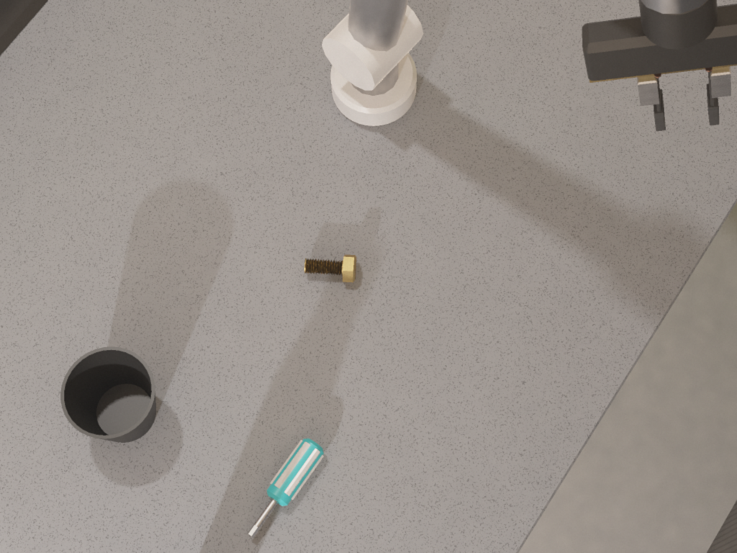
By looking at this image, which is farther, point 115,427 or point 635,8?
point 635,8

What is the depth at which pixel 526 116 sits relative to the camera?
127.3 cm

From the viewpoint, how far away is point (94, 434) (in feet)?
3.574

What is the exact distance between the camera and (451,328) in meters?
1.197

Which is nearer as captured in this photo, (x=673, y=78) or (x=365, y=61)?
(x=365, y=61)

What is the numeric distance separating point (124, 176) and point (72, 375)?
241 mm

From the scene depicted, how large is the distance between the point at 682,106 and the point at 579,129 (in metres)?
0.111

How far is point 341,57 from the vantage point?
1.179m

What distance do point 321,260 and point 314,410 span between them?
0.487 ft

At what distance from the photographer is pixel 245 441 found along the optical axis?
3.816 feet

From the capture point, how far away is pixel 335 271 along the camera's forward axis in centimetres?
120.1

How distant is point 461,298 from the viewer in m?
1.207

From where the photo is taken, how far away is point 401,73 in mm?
1253

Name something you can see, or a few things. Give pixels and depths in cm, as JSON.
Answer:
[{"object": "cup", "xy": [110, 395], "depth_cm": 117.6}]

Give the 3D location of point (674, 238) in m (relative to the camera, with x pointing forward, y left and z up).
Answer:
(1.225, -0.305, 0.038)

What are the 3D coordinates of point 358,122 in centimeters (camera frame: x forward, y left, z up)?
(126.6, 1.0, 15.9)

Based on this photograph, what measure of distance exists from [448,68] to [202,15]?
27.0 centimetres

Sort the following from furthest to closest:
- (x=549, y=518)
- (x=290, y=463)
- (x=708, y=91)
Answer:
1. (x=549, y=518)
2. (x=290, y=463)
3. (x=708, y=91)
